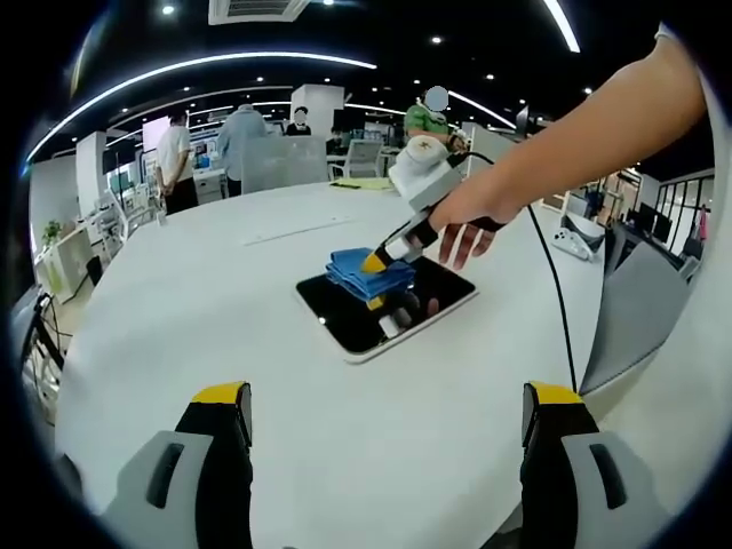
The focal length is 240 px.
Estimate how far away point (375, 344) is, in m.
0.249
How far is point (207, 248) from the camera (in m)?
0.434
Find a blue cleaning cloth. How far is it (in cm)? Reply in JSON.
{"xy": [344, 273], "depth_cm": 33.9}
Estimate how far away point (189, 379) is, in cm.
17.8
